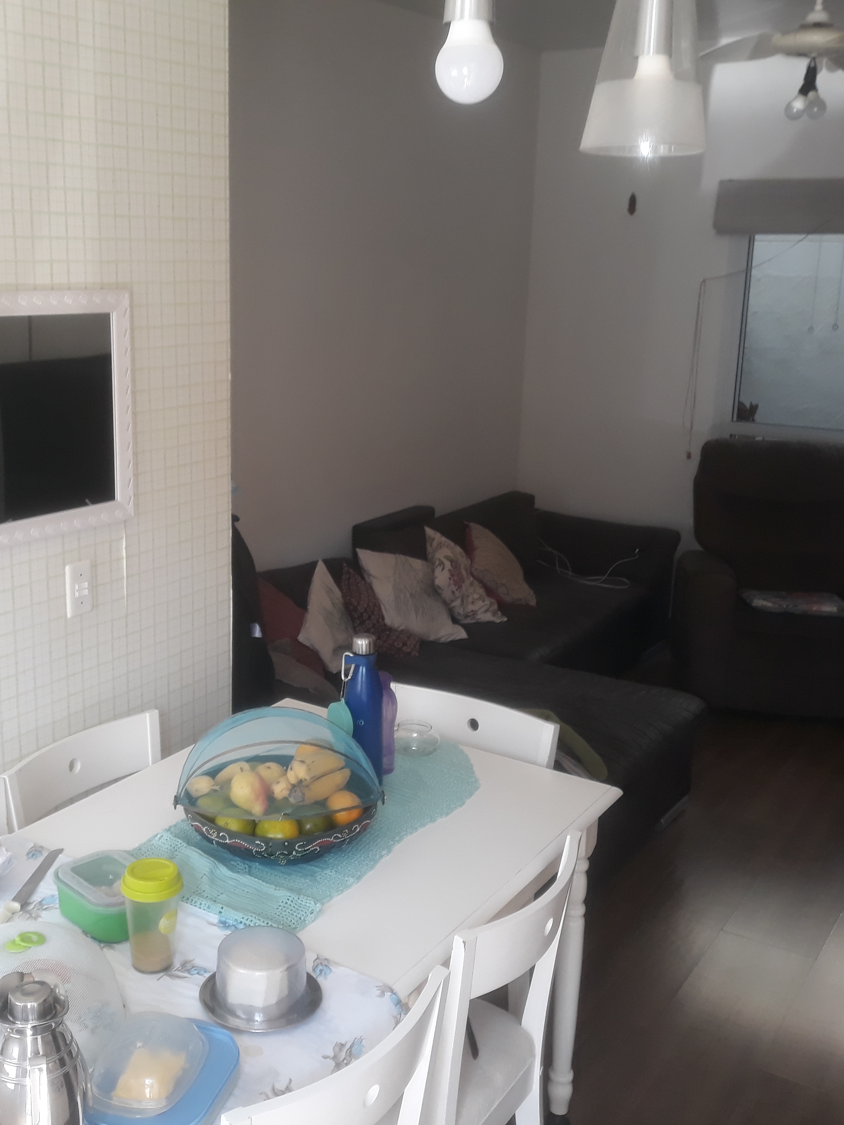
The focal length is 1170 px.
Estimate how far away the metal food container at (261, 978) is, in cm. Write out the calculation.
Edge pixels: (199, 992), (322, 992)
True span ≈ 17.5 cm
Span in the image = 322 - 199 = 123 px
Distance = focal length * true span / span in the image = 1170 * 17.5 / 123 = 166.5 cm
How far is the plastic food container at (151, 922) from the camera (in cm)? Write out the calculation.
Edge pixels: (151, 857), (151, 972)
True span ≈ 17.5 cm
Span in the image = 972 - 857 = 115 px
Distance = focal length * true span / span in the image = 1170 * 17.5 / 115 = 178.0 cm
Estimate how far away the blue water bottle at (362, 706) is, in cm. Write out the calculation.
Edge pixels: (374, 637), (379, 778)
True span ≈ 29.3 cm
Span in the image = sqrt((379 - 374)^2 + (778 - 637)^2) = 141 px
Distance = focal length * true span / span in the image = 1170 * 29.3 / 141 = 243.1 cm
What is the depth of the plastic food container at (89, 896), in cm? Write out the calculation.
Edge pixels: (103, 851), (103, 942)
True span ≈ 14.9 cm
Span in the image = 942 - 851 = 91 px
Distance = focal length * true span / span in the image = 1170 * 14.9 / 91 = 191.6 cm
